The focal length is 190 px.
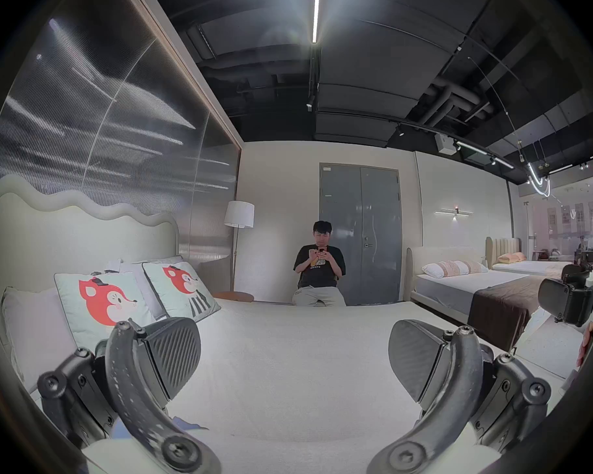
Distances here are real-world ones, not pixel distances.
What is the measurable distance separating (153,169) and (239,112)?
2.850 m

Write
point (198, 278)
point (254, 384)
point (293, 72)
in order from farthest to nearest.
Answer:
point (293, 72), point (198, 278), point (254, 384)

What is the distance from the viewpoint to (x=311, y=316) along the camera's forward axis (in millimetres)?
1099

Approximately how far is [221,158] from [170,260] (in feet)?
5.627

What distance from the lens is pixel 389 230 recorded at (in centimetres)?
285.8

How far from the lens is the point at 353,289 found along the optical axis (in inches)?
112.32

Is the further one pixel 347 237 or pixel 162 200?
pixel 347 237

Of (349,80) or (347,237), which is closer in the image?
(349,80)

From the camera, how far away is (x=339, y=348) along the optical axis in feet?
2.331

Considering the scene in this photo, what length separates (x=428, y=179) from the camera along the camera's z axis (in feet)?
9.302

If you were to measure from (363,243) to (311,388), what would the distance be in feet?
8.721

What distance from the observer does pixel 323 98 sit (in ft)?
6.294

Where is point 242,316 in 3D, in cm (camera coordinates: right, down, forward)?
(-33.0, 49.1, 103.9)

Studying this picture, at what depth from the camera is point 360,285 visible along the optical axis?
2850mm

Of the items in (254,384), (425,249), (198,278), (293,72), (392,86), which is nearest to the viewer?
(254,384)

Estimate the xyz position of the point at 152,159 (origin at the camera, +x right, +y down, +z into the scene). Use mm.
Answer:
(-1104, -589, 1054)

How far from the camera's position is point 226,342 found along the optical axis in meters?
0.708

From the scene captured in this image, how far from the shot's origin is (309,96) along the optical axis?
1.740 metres

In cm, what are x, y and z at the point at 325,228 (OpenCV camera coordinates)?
(30.3, -9.4, 193.1)

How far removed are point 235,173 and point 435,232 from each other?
3.716 m

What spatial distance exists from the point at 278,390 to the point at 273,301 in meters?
2.449

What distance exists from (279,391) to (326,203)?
2.734m

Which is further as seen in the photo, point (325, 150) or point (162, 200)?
point (325, 150)
